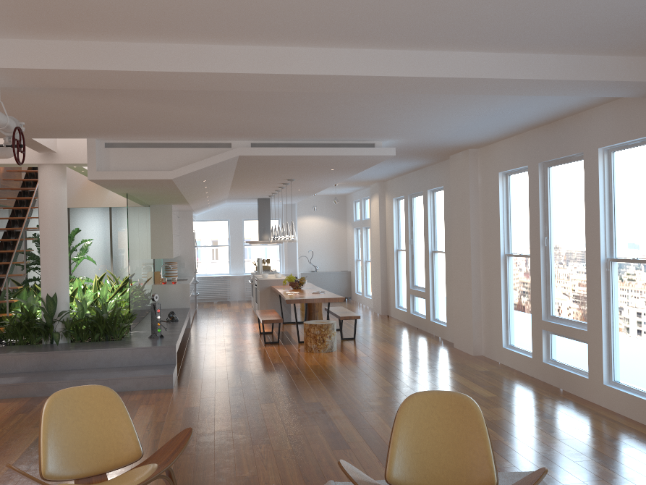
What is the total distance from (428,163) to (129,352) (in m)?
5.28

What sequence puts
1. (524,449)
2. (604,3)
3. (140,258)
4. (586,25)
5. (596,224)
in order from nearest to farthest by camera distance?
1. (604,3)
2. (586,25)
3. (524,449)
4. (596,224)
5. (140,258)

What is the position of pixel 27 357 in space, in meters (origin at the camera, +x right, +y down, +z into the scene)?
(-3.33, 1.30, 7.25)

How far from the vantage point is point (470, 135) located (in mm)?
7213

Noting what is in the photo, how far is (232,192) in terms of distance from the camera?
12.5m

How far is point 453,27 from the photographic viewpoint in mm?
3772

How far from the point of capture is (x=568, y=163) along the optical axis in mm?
6396

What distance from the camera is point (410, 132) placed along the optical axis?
6.97 metres

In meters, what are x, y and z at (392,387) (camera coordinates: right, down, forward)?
(0.73, 1.52, 6.73)

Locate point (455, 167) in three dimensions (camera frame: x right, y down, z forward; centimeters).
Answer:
(183, -104, 886)

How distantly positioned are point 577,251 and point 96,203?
8.94m

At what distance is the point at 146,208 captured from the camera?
1117 cm

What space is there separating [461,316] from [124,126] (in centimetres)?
506

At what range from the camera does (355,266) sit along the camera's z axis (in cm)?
1605

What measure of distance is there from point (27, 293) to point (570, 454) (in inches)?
321

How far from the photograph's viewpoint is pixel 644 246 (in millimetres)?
5342

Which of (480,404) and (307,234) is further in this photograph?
(307,234)

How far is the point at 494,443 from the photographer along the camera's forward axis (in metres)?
4.84

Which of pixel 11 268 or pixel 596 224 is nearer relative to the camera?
pixel 596 224

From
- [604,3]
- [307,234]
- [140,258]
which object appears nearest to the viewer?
[604,3]

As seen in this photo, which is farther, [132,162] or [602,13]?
[132,162]

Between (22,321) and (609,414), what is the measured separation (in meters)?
6.70

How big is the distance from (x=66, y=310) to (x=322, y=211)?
9.50 meters
